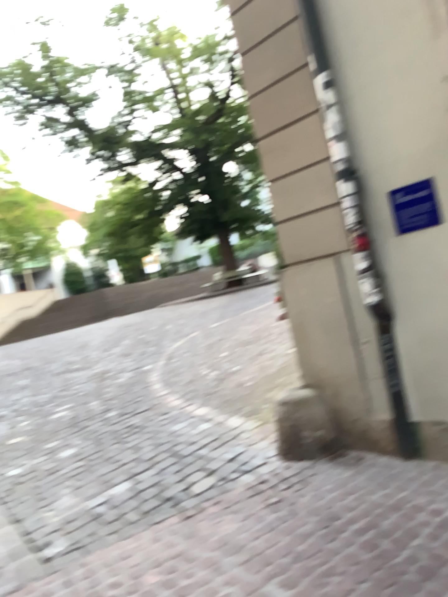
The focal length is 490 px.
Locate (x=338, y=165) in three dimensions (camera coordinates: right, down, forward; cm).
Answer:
(74, -86, 319)

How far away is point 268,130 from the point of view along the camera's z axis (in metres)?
3.58

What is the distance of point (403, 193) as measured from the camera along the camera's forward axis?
118 inches

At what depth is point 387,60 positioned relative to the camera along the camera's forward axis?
2.93 metres

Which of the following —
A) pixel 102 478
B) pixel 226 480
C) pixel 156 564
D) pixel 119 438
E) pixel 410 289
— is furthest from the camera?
pixel 119 438

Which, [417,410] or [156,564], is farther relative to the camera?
[417,410]

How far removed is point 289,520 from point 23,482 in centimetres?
241

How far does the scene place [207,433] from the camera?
4.33m

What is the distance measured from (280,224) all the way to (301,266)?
1.18ft

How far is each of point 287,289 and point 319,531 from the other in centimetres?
172

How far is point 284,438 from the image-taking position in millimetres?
3543

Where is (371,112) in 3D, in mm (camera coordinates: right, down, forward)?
(912, -1154, 3053)

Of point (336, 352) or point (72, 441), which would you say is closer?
point (336, 352)

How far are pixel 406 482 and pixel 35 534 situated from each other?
91.2 inches

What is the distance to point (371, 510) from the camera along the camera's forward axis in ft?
8.73

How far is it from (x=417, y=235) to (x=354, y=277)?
499 mm

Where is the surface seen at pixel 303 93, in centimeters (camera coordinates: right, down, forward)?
(54, -140, 337)

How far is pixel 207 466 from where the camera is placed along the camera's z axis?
3674 millimetres

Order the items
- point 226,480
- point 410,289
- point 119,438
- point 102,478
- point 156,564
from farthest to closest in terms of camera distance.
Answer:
point 119,438
point 102,478
point 226,480
point 410,289
point 156,564

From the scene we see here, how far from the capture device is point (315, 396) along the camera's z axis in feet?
12.0

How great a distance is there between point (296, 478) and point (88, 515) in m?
1.39

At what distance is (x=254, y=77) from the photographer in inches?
142

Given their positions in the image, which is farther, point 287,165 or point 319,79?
point 287,165
